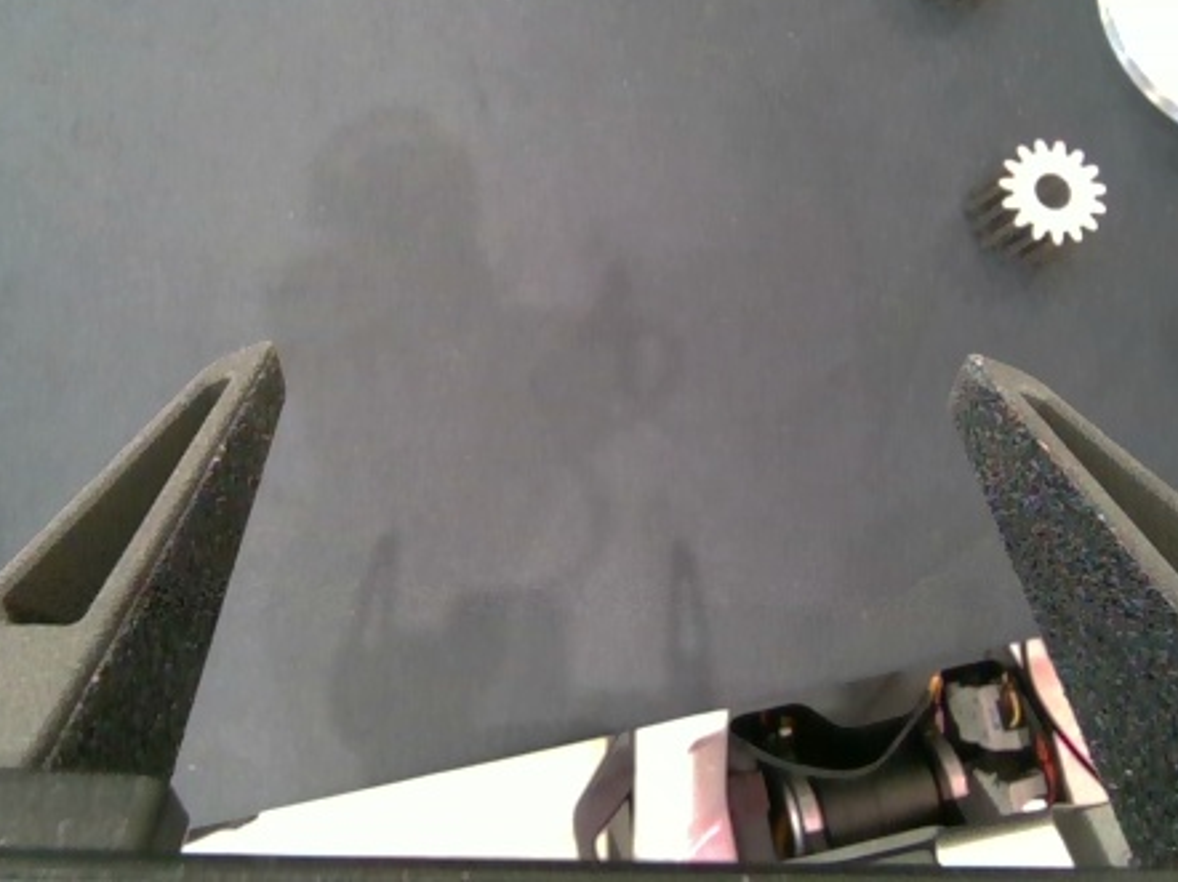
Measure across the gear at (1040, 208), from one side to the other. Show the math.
Real size ~ 3.6 cm
Edges: (1005, 166), (1067, 239)
Size in pixels = sqrt((1067 - 1005)**2 + (239 - 166)**2) = 96 px
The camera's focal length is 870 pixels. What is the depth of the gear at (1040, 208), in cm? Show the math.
Distance = focal length * real size / size in pixels = 870 * 3.6 / 96 = 32.6 cm
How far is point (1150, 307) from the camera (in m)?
0.35
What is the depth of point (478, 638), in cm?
31.0
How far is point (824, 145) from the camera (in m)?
0.35
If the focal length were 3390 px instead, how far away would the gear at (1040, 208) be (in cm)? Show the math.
Distance = focal length * real size / size in pixels = 3390 * 3.6 / 96 = 127.1 cm
